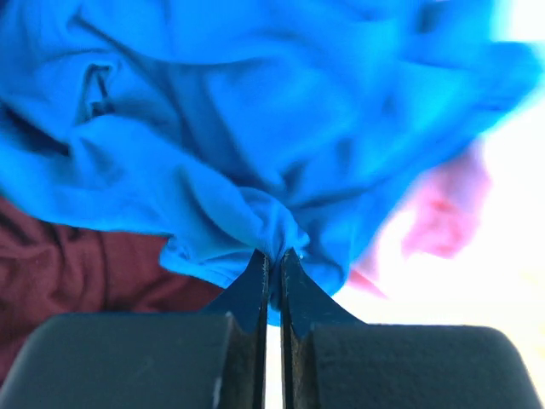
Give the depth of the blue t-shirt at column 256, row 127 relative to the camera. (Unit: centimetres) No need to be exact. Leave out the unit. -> 15
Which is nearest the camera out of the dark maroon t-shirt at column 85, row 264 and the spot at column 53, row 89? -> spot at column 53, row 89
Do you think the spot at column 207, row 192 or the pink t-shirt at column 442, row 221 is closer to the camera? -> spot at column 207, row 192
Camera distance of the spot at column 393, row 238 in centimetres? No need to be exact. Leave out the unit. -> 18
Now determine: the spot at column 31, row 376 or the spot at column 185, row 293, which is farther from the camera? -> spot at column 185, row 293
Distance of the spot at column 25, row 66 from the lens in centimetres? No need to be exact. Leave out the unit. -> 14
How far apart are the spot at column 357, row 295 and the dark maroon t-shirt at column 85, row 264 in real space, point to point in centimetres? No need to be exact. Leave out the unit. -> 16
